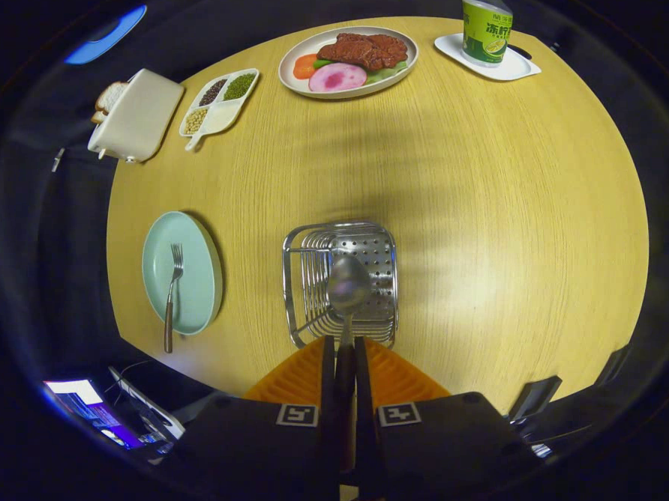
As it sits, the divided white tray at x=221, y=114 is 16 millimetres tall.
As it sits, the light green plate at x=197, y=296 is 28 millimetres tall.
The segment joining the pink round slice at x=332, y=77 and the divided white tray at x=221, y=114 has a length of 195 millimetres.
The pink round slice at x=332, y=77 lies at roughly 258 millimetres from the camera.
